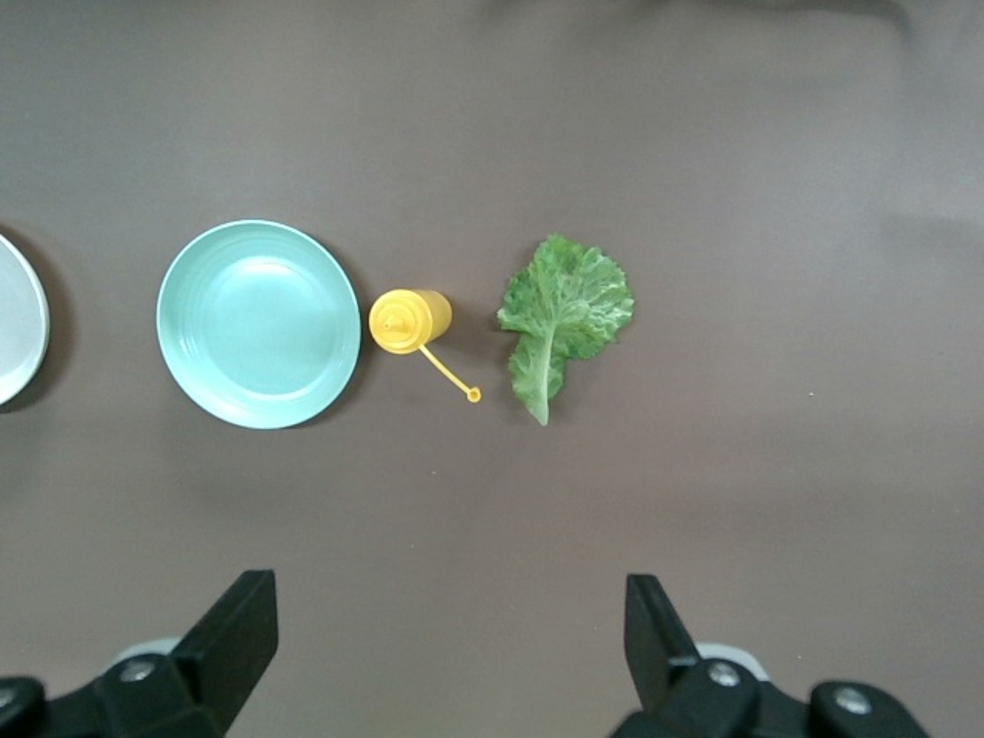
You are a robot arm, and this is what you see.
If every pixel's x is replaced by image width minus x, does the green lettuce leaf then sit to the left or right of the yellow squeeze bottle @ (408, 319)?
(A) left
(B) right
A
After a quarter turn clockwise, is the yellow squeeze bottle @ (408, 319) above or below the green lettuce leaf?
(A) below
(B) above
B
